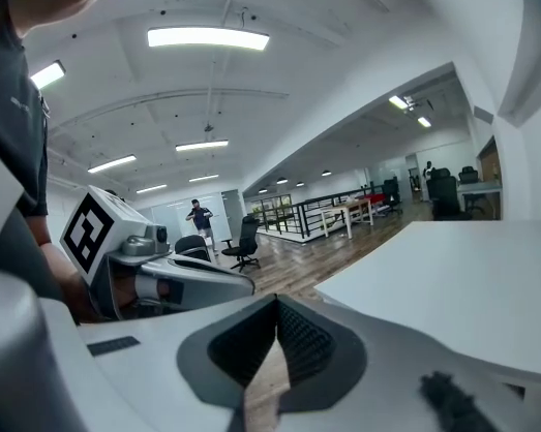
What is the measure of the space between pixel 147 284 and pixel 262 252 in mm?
3790

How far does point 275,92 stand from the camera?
285.3 cm

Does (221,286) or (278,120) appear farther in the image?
(278,120)

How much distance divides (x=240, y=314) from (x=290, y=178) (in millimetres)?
5151

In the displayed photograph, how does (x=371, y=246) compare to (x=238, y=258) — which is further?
(x=238, y=258)

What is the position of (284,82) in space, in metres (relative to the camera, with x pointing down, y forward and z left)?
(-2.701, 2.585, -0.250)

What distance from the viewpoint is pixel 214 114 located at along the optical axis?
3.303 metres

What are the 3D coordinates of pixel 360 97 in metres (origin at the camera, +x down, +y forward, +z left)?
(-1.600, 1.604, -1.171)

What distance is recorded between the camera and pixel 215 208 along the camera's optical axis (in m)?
5.205

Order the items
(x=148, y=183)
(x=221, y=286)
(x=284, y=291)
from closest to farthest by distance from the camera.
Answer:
(x=221, y=286) → (x=284, y=291) → (x=148, y=183)

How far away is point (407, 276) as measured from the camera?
15.69 inches

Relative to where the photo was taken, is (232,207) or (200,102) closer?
(200,102)

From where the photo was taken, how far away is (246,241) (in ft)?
9.563

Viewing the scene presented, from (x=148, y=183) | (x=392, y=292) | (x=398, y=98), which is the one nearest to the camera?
(x=392, y=292)

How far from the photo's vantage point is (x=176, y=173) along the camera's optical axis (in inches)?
206.26

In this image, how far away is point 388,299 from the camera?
34.3 cm

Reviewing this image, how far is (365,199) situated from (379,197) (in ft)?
2.954

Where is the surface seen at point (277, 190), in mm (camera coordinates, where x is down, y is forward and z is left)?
(-857, 5217, -241)

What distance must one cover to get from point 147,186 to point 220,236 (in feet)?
11.283

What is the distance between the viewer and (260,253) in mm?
3756

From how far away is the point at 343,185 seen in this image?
4.954 m

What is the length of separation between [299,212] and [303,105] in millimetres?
2403

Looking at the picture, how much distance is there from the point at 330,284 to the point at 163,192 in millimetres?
6305
